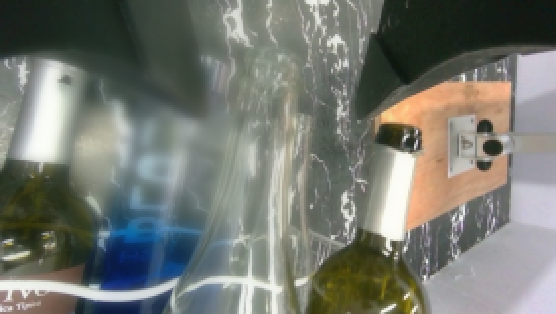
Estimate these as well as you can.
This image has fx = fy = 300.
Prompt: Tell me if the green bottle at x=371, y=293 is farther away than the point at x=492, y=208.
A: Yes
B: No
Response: B

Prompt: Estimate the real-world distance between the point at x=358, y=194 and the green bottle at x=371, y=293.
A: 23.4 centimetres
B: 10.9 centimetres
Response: A

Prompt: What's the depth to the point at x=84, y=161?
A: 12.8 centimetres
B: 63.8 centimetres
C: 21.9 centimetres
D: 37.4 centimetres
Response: C

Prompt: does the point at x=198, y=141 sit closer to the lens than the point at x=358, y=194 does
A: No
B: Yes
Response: B

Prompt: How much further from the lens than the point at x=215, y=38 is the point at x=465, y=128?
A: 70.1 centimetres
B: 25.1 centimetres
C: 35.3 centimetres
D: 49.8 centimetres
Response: B

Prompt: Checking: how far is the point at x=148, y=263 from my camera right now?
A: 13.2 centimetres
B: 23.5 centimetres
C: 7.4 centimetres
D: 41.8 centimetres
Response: B

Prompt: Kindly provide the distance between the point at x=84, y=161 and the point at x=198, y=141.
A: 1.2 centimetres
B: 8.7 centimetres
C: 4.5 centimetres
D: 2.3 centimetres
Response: B

